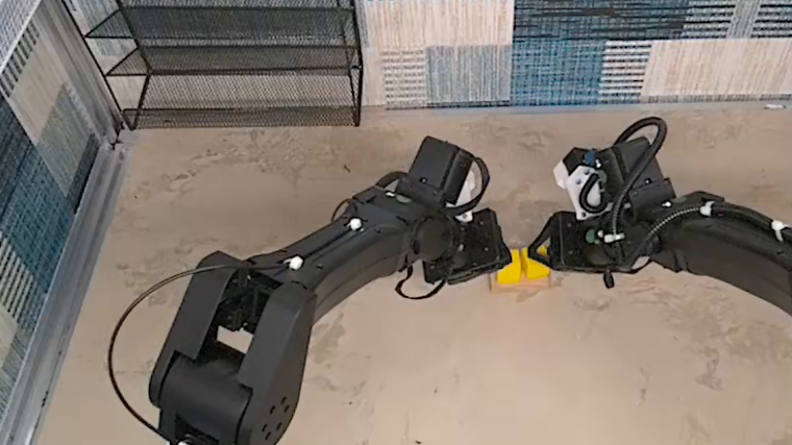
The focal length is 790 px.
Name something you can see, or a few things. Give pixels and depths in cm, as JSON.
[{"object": "black mesh wire shelf", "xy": [196, 8], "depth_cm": 112.2}]
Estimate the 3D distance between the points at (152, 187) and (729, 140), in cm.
85.8
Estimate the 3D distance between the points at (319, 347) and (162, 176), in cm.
38.2
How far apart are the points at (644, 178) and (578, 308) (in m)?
0.257
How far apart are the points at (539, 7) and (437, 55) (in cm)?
17.0
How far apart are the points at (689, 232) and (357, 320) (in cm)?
46.0
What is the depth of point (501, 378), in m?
0.951
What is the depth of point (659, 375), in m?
0.949
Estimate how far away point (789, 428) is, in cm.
90.3
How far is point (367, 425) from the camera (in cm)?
92.1
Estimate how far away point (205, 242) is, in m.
1.089
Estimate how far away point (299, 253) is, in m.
0.624
